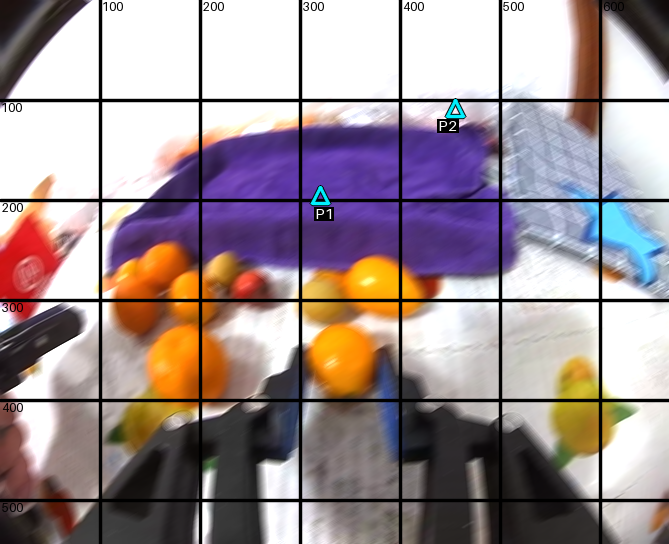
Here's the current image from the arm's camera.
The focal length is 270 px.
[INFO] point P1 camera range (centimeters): 23.9
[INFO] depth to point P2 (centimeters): 28.4
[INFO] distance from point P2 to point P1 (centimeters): 23.8
